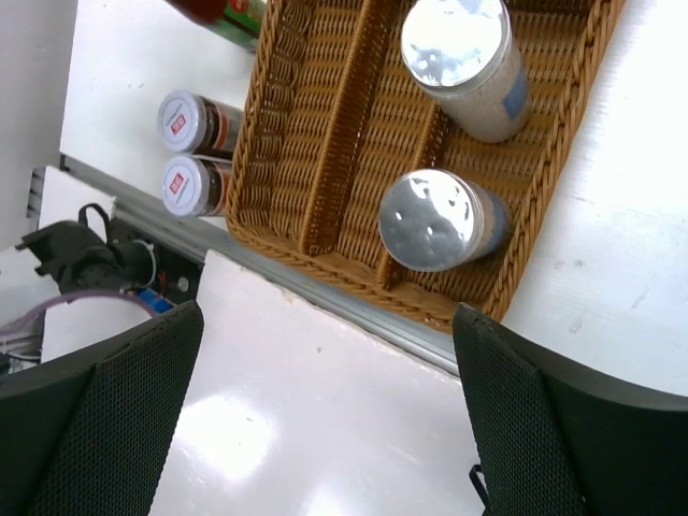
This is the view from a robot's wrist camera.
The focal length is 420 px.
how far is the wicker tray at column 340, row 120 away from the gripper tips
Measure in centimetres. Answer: 27.1
